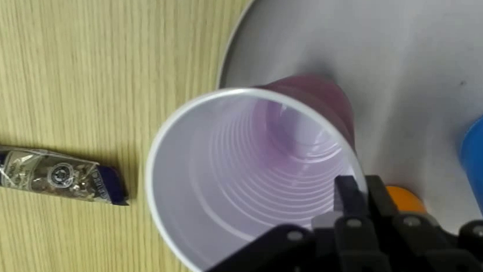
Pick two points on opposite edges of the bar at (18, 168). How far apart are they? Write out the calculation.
Physical size ≈ 3.2 cm
Edge pixels: (16, 188), (22, 147)
Apparent size = √((22 − 16)² + (188 − 147)²) = 41 px
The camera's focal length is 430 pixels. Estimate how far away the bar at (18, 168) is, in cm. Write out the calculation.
Distance = focal length × physical size / apparent size = 430 × 3.2 / 41 = 33.6 cm
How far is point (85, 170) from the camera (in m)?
0.32
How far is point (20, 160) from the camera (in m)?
0.33
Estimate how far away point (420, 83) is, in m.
0.29
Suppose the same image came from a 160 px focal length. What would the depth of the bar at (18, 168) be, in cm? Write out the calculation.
Distance = focal length × physical size / apparent size = 160 × 3.2 / 41 = 12.5 cm
